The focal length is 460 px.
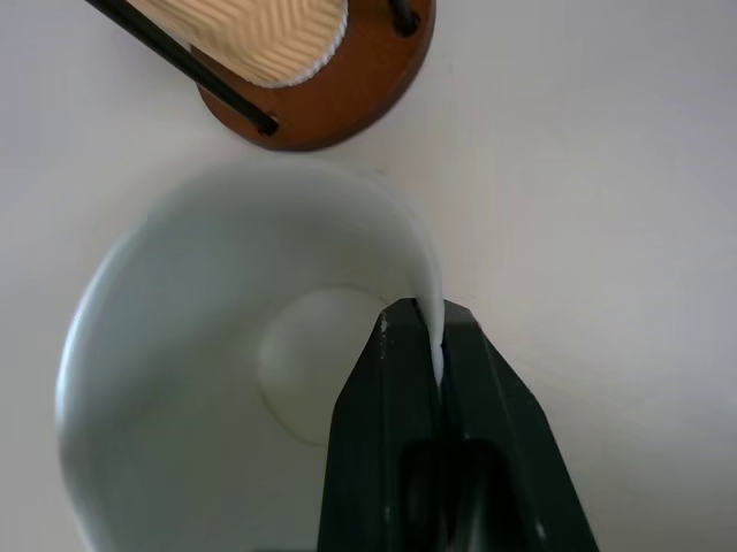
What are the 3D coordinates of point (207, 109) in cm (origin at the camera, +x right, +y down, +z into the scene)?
(-7.2, -7.5, 20.1)

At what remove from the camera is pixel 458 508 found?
0.203 feet

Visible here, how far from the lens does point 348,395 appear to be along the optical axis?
0.211 feet

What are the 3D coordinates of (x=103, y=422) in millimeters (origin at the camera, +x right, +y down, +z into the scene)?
(-49, 27, 83)

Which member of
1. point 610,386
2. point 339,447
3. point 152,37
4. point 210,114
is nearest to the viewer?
point 339,447

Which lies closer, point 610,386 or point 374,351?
point 374,351

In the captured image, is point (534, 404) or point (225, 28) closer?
point (534, 404)

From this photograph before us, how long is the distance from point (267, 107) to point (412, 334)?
0.146 metres

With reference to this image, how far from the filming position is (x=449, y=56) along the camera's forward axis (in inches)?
6.73

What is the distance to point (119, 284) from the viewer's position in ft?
0.279

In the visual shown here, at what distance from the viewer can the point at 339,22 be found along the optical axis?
169 millimetres

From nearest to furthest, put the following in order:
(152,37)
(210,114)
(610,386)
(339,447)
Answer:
(339,447), (152,37), (610,386), (210,114)

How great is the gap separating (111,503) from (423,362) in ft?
0.198

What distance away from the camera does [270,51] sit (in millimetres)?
158

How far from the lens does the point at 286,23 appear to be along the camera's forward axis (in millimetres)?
152

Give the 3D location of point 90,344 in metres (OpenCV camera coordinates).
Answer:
(-0.052, 0.012, 0.083)

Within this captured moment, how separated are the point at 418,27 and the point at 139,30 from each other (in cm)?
9.7

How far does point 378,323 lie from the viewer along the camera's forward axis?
0.075m

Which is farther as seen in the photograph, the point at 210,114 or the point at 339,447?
the point at 210,114

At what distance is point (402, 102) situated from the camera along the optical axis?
0.578ft

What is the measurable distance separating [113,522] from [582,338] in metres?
0.137

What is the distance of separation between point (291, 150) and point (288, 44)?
0.040 m

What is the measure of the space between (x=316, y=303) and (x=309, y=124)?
0.271 ft
